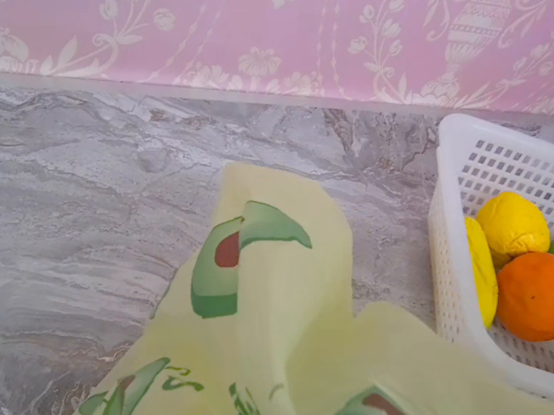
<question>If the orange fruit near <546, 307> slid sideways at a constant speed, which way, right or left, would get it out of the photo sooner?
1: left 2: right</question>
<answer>2: right</answer>
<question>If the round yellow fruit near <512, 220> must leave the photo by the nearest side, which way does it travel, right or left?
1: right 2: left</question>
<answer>1: right</answer>
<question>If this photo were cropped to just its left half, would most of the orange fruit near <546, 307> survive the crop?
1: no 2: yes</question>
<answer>1: no</answer>
